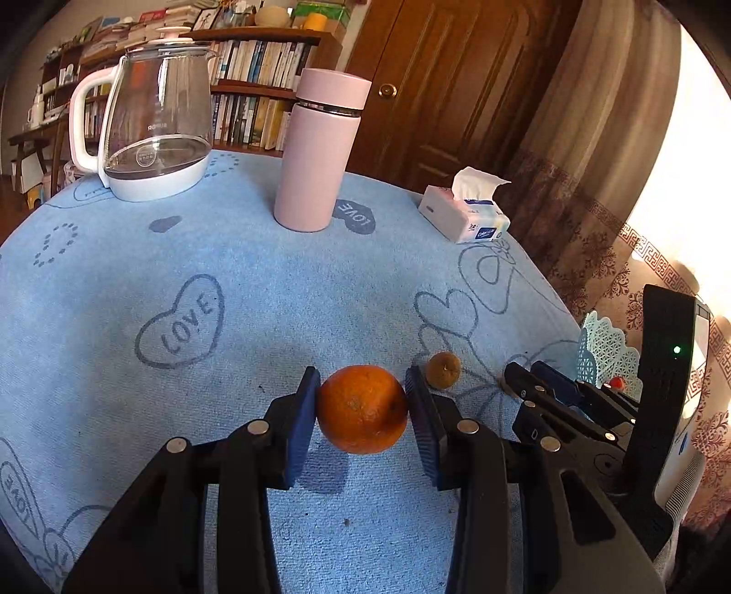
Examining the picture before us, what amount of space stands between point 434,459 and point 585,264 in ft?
3.274

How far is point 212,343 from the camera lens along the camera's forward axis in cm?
15.9

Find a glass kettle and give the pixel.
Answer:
(151, 124)

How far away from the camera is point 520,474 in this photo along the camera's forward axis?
0.061 m

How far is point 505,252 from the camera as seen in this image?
0.410 m

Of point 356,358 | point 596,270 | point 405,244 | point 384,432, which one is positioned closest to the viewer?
point 384,432

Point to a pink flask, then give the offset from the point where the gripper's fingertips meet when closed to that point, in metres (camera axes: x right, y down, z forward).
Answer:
[320,151], offset (-0.037, -0.168, 0.092)

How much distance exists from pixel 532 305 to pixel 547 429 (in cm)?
26.5

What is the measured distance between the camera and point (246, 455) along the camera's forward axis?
63 millimetres

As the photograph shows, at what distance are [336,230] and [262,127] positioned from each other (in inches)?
37.56

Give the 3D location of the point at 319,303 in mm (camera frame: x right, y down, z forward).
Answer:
(-33, 1, 213)

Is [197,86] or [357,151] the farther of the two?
[357,151]

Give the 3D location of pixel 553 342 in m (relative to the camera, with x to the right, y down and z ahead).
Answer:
(0.232, 0.050, 0.281)

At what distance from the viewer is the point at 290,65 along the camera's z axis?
757 millimetres

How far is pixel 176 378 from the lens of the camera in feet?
0.439

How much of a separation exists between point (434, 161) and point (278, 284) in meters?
1.152

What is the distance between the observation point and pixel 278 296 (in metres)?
0.204

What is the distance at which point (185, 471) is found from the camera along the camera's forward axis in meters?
0.053

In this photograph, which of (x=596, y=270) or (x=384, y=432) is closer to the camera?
(x=384, y=432)
